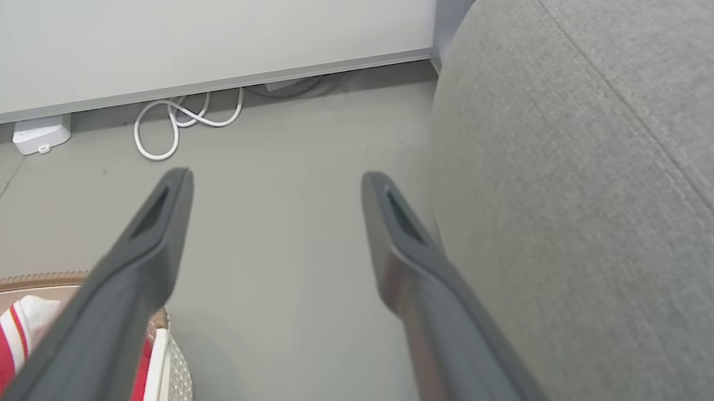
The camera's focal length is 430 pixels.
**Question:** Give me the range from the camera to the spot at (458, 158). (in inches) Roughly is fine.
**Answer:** approximately 13 in

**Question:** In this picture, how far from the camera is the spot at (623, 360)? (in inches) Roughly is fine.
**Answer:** approximately 7 in

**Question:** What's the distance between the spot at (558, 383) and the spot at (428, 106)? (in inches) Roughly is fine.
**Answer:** approximately 21 in

